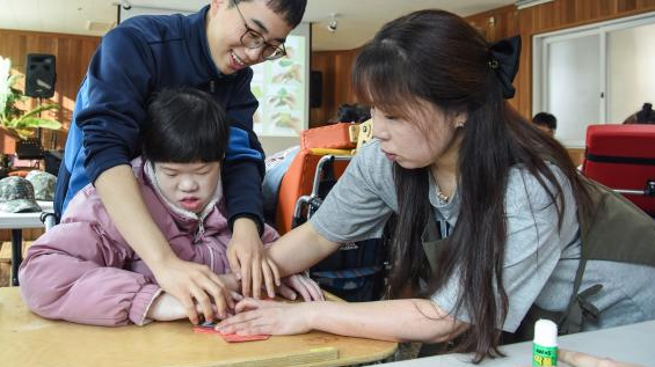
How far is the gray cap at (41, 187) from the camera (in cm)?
282.0
